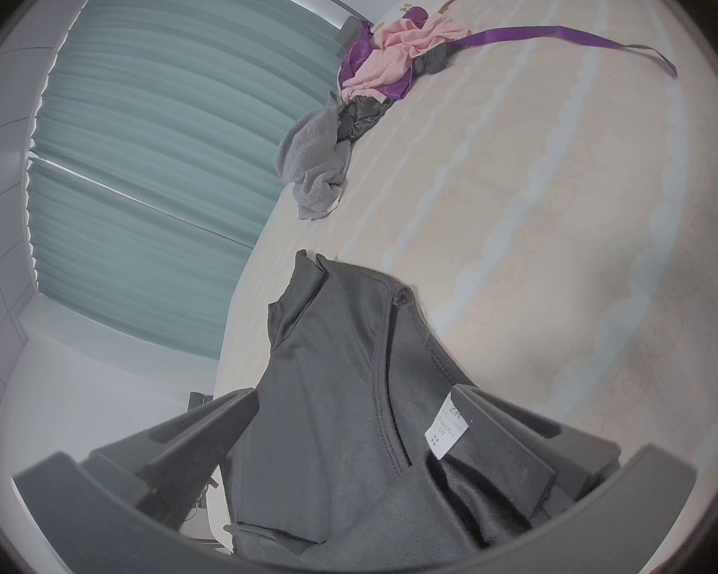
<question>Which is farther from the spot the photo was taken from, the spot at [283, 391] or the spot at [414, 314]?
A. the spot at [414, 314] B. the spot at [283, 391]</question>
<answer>B. the spot at [283, 391]</answer>
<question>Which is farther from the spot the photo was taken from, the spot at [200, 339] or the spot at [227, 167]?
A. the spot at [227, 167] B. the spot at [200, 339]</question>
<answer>B. the spot at [200, 339]</answer>
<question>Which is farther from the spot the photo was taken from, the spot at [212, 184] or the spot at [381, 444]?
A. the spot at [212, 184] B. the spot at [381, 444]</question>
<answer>A. the spot at [212, 184]</answer>
